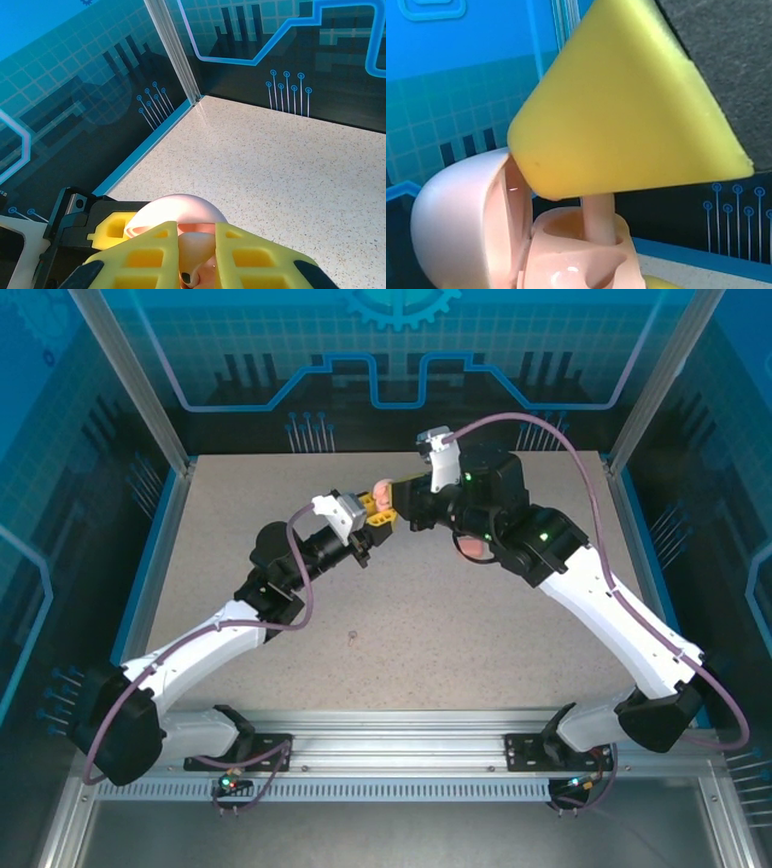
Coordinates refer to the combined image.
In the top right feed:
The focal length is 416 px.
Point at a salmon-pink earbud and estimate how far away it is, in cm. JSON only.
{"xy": [599, 212], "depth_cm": 8.2}
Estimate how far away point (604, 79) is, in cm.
6.1
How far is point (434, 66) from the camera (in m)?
0.610
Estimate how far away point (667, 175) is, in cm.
6.1
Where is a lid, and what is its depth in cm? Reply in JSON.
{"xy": [463, 232], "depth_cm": 6.6}
